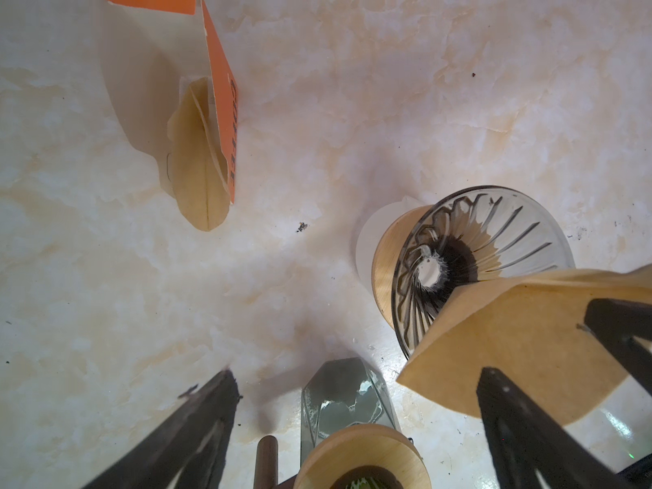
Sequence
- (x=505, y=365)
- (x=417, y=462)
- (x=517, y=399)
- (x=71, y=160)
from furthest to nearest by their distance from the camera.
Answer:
(x=71, y=160) > (x=417, y=462) > (x=505, y=365) > (x=517, y=399)

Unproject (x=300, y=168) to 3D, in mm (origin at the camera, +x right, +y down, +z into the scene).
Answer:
(-24, -73, 283)

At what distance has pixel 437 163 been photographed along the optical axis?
0.288m

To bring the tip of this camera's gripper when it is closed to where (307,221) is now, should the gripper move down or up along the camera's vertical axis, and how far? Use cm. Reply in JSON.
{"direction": "up", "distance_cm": 7.0}

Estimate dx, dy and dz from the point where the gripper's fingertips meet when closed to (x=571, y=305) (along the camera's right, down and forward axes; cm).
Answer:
(10.1, -2.1, 1.7)

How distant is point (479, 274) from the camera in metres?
0.194

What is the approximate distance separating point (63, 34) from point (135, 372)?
0.975ft

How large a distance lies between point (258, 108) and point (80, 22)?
168 mm

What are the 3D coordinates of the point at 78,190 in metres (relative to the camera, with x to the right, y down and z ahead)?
(-0.225, -0.047, 0.277)

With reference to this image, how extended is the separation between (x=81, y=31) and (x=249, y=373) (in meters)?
0.337

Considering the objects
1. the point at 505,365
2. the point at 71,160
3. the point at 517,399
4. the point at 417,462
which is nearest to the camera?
the point at 517,399

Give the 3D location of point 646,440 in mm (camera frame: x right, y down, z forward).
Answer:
(419, 241, 320)

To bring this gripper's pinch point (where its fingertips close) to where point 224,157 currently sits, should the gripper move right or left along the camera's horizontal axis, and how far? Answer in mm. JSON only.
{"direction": "left", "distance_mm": 87}

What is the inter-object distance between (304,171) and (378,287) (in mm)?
146

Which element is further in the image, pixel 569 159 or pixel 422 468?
pixel 569 159

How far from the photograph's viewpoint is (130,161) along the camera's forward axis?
0.908 ft

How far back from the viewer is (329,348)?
295mm

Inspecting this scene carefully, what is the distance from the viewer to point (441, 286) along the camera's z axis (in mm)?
213

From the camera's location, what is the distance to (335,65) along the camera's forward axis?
278mm

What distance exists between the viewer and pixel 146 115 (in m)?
0.189

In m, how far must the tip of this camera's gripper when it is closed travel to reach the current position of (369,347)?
0.213

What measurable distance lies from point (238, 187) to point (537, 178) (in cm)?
33.5

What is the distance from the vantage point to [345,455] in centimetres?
19.0

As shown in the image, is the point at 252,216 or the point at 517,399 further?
the point at 252,216

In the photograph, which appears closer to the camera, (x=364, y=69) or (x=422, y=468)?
(x=422, y=468)

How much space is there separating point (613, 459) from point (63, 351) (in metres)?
0.630

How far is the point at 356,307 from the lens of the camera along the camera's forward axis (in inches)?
11.56
